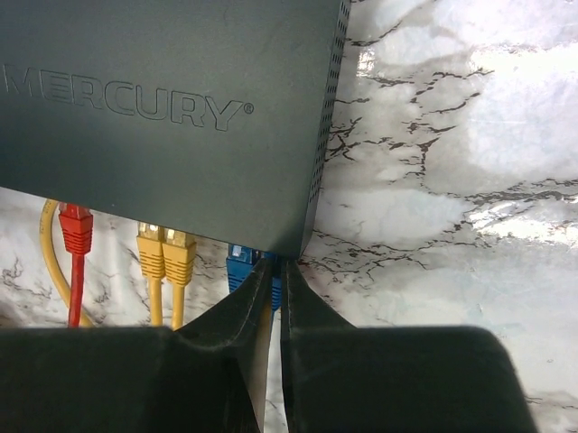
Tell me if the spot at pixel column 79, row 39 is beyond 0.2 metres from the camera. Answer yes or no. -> no
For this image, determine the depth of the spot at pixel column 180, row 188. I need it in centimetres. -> 13.7 centimetres
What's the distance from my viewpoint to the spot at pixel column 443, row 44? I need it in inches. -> 4.7 inches
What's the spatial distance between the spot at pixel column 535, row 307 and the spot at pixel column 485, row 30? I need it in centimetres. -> 10.7 centimetres
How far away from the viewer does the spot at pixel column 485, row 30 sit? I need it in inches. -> 4.5 inches
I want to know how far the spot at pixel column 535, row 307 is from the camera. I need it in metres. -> 0.141 metres
